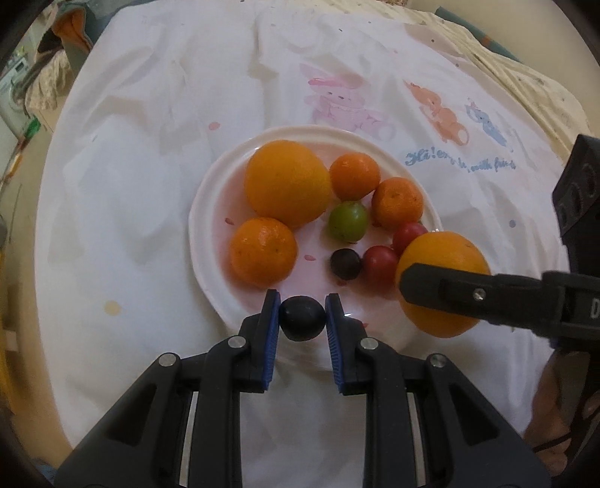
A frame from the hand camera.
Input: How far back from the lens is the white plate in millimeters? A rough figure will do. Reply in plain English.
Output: The estimated depth of the white plate from the camera is 147 mm.
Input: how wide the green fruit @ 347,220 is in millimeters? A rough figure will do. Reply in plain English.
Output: Edge to edge, the green fruit @ 347,220 spans 31 mm.
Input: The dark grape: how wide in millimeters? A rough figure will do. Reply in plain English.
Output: In reality, the dark grape is 23 mm wide.
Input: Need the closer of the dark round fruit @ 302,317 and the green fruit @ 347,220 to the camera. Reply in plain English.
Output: Of the two, the dark round fruit @ 302,317 and the green fruit @ 347,220, the one nearest the camera is the dark round fruit.
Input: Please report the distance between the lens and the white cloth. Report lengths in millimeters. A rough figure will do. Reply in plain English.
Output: The depth of the white cloth is 168 mm.
